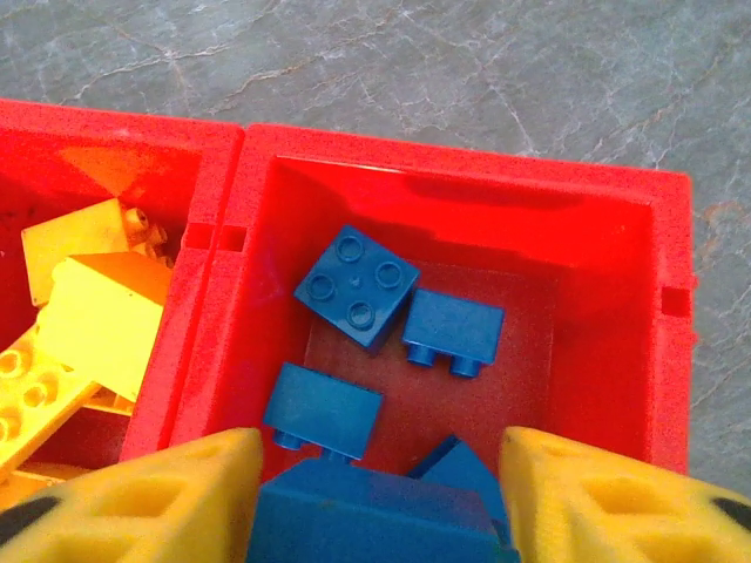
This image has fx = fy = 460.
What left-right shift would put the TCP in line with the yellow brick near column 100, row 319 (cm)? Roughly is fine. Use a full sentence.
The off-center distance of the yellow brick near column 100, row 319 from the gripper centerline is 8 centimetres to the left.

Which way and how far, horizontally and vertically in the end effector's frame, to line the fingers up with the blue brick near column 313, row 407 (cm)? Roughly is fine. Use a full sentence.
To center the blue brick near column 313, row 407 on the tool axis, the gripper moves 2 centimetres to the left and 2 centimetres down.

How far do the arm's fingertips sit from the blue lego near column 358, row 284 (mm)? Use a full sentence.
The separation between the fingertips and the blue lego near column 358, row 284 measures 66 millimetres.

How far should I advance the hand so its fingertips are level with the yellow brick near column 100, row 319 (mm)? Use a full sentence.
Projected onto the approach axis, the distance from the fingertips to the yellow brick near column 100, row 319 comes to 47 millimetres.

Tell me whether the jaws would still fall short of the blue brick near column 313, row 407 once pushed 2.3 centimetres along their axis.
yes

